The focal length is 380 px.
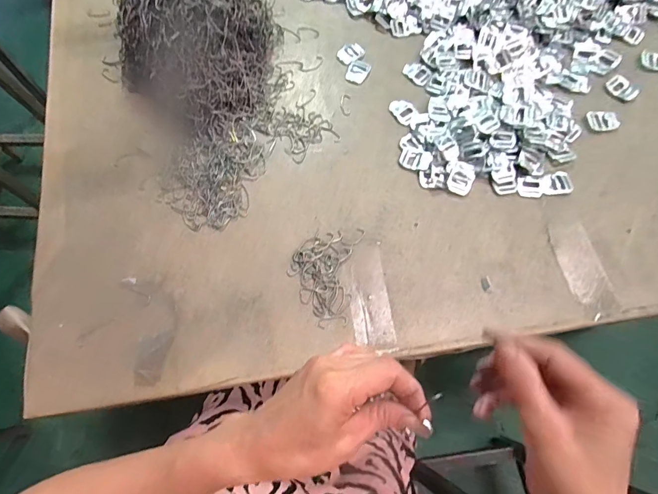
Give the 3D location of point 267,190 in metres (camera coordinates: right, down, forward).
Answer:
(-0.081, -0.073, 0.489)

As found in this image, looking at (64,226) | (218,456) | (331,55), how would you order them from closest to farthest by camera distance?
(218,456)
(64,226)
(331,55)

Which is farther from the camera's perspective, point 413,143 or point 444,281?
point 413,143

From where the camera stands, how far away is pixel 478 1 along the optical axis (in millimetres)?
582

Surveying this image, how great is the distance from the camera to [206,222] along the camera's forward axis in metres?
0.468

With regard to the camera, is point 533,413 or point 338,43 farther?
point 338,43

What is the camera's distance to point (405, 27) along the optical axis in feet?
1.940

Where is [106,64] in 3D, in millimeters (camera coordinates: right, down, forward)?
(-339, -277, 547)

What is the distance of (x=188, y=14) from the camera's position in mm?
462

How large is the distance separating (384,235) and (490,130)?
193mm

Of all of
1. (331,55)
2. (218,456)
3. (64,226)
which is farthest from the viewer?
(331,55)

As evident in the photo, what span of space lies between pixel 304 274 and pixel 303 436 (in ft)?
0.769

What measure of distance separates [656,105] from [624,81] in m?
0.050

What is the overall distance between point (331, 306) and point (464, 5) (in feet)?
1.589

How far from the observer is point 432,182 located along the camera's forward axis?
501 mm

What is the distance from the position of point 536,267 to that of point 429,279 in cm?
12.6

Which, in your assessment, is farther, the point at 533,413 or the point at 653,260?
the point at 653,260

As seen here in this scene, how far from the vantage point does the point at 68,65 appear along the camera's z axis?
1.752 ft

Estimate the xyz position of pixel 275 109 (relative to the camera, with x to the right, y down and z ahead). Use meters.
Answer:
(-0.076, -0.192, 0.529)

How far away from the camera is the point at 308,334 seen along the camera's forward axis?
43.2 centimetres

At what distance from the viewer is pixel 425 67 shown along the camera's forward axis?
0.565 m

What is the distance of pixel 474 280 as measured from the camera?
463mm

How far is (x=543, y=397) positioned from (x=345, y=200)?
0.996 feet
